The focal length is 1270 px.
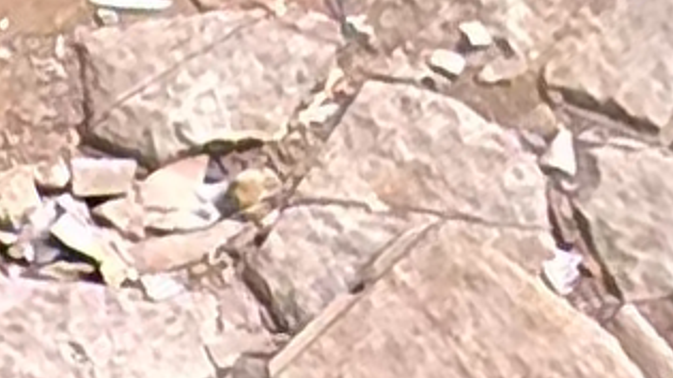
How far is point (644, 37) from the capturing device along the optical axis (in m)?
0.953

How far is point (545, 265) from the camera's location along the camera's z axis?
2.786ft

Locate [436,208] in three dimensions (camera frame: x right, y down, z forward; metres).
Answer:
(0.067, 0.013, 0.860)

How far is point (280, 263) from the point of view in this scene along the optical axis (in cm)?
82.7

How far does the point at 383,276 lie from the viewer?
2.591ft

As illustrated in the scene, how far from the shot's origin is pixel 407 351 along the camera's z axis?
752 mm

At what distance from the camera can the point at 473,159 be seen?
886mm

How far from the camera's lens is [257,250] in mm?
835

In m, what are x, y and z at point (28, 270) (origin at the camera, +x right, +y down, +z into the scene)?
(-0.197, 0.052, 0.798)

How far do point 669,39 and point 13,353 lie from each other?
0.528 metres

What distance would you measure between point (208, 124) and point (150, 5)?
5.20 inches

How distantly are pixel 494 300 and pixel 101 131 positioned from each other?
29.5cm

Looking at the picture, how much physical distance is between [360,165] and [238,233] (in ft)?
0.318

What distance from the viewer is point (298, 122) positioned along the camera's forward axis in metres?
0.900

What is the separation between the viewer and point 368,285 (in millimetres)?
790

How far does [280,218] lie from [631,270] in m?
0.232

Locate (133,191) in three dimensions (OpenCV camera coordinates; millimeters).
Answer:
(-138, 1, 854)

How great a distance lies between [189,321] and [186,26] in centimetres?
24.7
